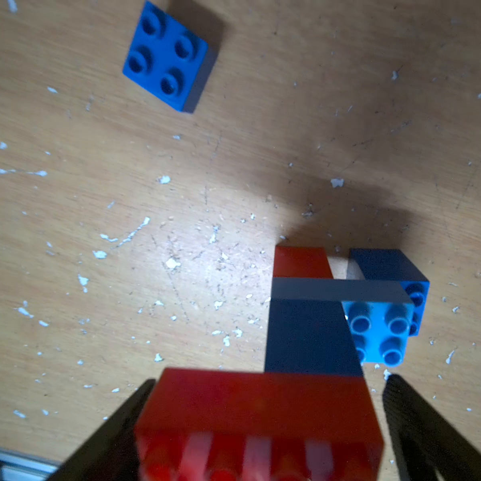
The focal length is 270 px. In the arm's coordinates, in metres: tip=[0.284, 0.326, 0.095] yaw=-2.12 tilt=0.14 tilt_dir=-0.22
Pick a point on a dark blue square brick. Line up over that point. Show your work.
Dark blue square brick: at (171, 59)
Where the gripper would land: (273, 273)
Gap right in the image ≈ -0.048 m
Gap up in the image ≈ 0.111 m
Image right, in the arm's axes = (cos(yaw), sin(yaw)) = (cos(-2.12), sin(-2.12)) = (-0.522, -0.853)
Image up, in the arm's axes = (-sin(yaw), cos(yaw)) = (0.853, -0.522)
Move = gap right × image right + gap up × image up = -0.048 × (-0.522, -0.853) + 0.111 × (0.853, -0.522) = (0.120, -0.017) m
Target = tip + move = (0.284, 0.326) + (0.120, -0.017) = (0.404, 0.309) m
Length of the move = √(0.120² + (-0.017)²) = 0.121 m
Lined up before the move (within 0.02 m)? 0.121 ≥ 0.02, so no
